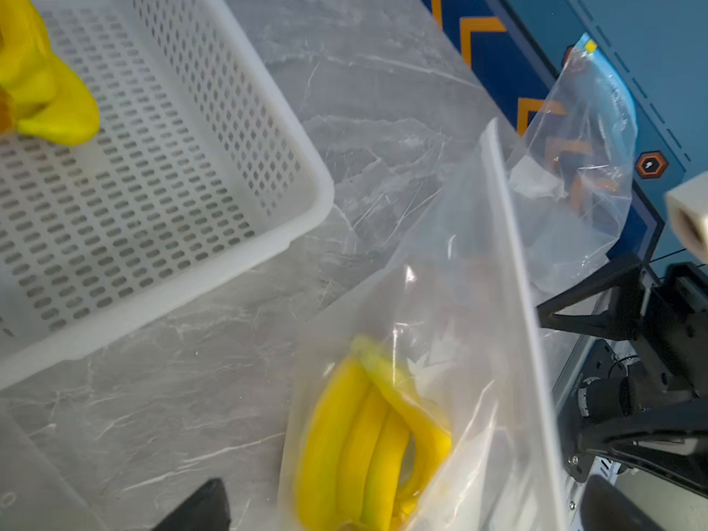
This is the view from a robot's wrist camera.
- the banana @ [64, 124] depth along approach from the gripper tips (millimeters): 231
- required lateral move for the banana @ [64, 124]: left
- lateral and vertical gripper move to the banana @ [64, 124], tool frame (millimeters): left: 255, then up: 71
